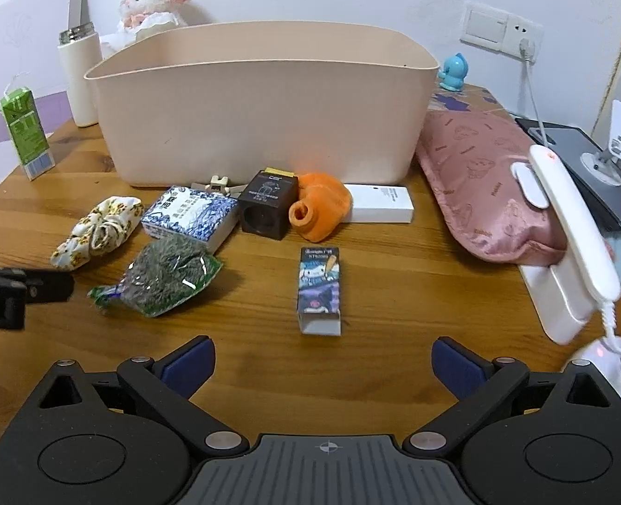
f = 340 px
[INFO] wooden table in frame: Yep
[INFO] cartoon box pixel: 321,289
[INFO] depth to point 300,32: 351 millimetres
